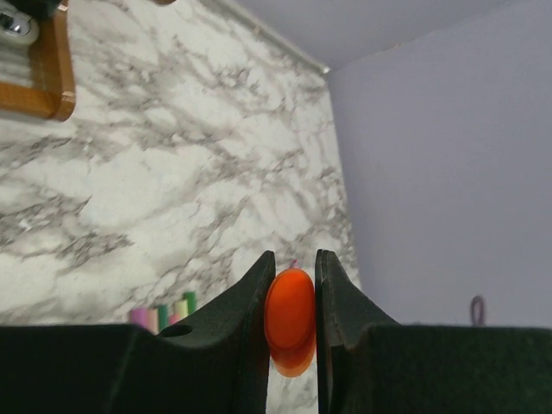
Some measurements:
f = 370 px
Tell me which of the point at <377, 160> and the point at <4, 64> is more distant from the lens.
the point at <377, 160>
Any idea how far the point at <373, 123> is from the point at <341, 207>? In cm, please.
approximately 20.9 centimetres
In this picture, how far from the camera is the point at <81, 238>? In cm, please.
approximately 33.6 centimetres
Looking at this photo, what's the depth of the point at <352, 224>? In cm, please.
approximately 86.5 centimetres
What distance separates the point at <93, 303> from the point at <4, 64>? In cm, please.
approximately 19.7 centimetres
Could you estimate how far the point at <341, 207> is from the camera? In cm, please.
approximately 80.7 centimetres
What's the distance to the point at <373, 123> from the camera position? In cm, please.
approximately 83.8 centimetres
